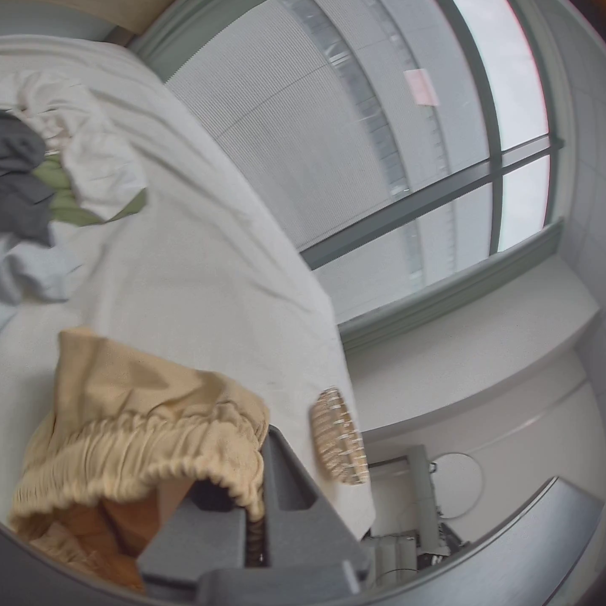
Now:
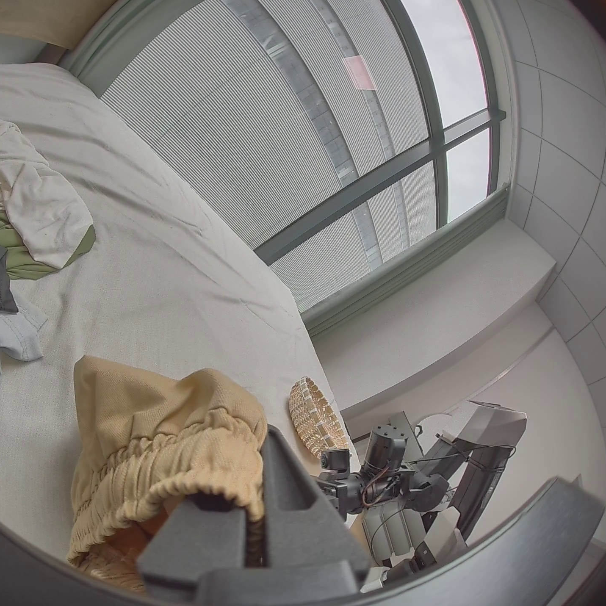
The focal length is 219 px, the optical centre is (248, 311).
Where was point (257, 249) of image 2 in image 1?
[300, 253]
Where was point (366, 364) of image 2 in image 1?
[392, 390]
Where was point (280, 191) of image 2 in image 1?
[331, 197]
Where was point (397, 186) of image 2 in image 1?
[449, 206]
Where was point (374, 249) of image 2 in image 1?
[419, 272]
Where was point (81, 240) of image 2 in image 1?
[132, 199]
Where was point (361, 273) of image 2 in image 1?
[403, 294]
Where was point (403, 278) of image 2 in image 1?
[445, 305]
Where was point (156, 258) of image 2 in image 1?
[202, 236]
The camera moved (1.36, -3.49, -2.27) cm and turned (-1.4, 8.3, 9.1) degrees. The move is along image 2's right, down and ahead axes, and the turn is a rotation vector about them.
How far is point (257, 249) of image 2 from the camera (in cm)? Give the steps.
In image 1: (300, 253)
Lens distortion: small
Without the rotation = (300, 253) rotated by (1.4, -8.3, -9.1) degrees = (258, 244)
Parallax in y = 244 - 249 = -5 px, too small to triangulate
Estimated depth ≈ 155.1 cm
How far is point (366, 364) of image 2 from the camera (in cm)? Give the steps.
In image 1: (392, 390)
Lens distortion: too large to triangulate
Estimated depth ≈ 180.7 cm
